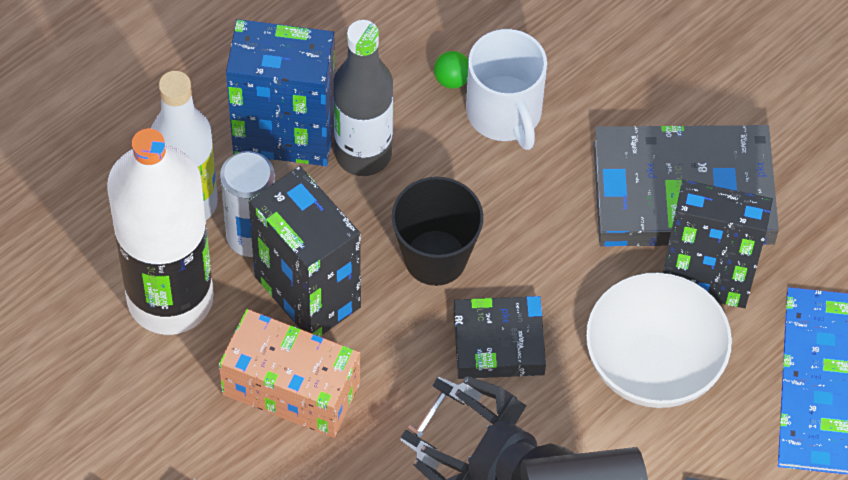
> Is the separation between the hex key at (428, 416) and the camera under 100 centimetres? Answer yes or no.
no
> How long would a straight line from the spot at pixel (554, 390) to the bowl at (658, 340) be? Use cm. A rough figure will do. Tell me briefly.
12 centimetres or so.
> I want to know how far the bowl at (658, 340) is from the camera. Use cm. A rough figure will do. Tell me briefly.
276 centimetres from the camera.
